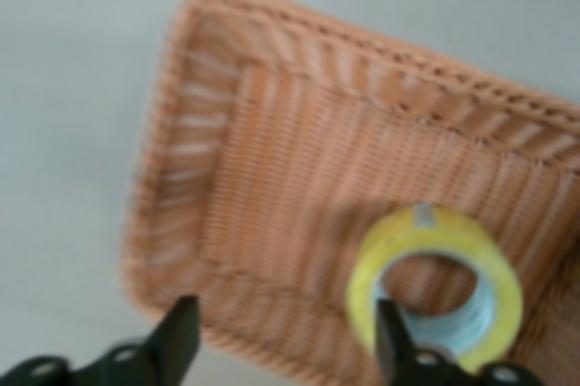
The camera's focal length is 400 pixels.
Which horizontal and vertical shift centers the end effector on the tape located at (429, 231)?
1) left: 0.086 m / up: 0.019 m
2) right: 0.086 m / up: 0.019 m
2
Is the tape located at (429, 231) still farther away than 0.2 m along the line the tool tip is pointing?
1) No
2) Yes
1
